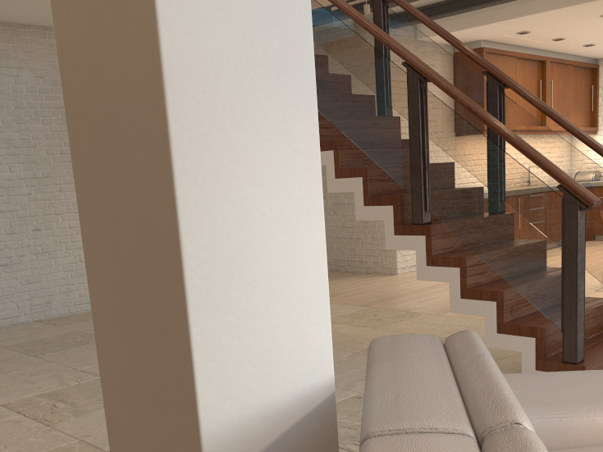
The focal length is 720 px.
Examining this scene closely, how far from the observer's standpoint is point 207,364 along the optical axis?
1609 mm

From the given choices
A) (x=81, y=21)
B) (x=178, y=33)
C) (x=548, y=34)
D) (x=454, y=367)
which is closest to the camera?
(x=178, y=33)

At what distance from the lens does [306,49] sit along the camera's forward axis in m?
1.82

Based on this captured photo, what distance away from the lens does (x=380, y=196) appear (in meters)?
4.71

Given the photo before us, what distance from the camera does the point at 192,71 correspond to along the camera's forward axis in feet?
5.22

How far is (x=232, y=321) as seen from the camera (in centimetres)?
166

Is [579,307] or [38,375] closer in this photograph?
[579,307]

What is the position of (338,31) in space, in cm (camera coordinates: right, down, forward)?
(25, -126, 491)

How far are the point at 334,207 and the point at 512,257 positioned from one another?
18.1ft

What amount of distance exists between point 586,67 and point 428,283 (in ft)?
17.9

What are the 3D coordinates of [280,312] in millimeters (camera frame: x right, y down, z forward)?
(-53, 215, 1760)

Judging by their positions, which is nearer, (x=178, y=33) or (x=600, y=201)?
(x=178, y=33)

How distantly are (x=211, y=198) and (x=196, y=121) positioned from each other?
6.5 inches

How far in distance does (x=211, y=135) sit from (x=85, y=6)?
16.8 inches

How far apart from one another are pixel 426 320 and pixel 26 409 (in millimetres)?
3256

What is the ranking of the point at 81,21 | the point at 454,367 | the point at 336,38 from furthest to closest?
the point at 336,38, the point at 454,367, the point at 81,21

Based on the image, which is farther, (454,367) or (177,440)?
(454,367)

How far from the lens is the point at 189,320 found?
158 centimetres

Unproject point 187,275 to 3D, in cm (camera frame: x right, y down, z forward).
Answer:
(-25, 11, 158)

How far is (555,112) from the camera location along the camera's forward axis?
478 centimetres

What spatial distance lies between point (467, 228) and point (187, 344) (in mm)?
2990

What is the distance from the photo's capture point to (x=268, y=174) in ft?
5.70

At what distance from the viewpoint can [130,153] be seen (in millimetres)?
1665
